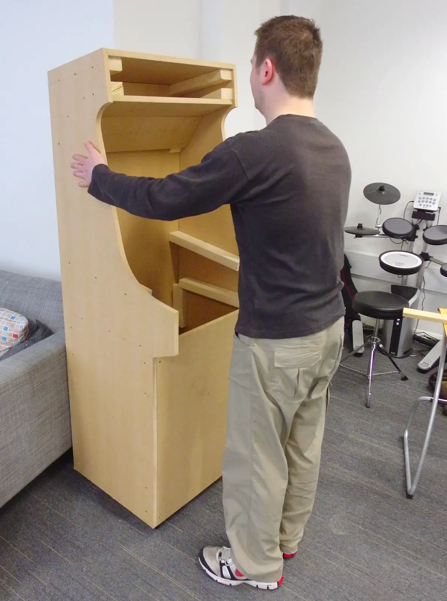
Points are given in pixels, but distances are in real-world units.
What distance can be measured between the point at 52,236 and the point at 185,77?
99cm

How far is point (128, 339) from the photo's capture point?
1.46 m

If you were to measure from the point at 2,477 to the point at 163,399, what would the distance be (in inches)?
24.2

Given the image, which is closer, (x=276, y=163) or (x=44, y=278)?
(x=276, y=163)

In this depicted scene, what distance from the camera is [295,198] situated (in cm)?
111

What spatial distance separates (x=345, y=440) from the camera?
7.23 ft

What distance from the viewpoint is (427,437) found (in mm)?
1813

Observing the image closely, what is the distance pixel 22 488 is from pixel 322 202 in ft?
4.75

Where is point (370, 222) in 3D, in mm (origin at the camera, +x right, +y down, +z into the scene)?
(1058, -560, 3309)

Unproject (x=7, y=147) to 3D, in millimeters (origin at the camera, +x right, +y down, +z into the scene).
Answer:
(-986, -698, 2092)

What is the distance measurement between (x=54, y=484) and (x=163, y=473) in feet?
1.83

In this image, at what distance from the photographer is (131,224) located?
5.55 feet

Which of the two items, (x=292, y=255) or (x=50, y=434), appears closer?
(x=292, y=255)

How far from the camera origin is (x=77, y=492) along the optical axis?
178 centimetres

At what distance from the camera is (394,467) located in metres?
2.04

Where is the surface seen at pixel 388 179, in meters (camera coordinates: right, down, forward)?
(1.15, -0.84, 3.18)

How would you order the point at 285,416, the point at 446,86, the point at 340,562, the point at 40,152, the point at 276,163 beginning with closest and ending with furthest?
the point at 276,163, the point at 285,416, the point at 340,562, the point at 40,152, the point at 446,86

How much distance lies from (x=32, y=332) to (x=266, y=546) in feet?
4.03

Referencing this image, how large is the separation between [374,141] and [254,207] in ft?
7.89

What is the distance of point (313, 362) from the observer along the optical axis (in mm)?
1255

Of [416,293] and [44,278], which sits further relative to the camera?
[416,293]

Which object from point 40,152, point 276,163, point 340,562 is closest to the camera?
point 276,163

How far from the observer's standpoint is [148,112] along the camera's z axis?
4.80 feet
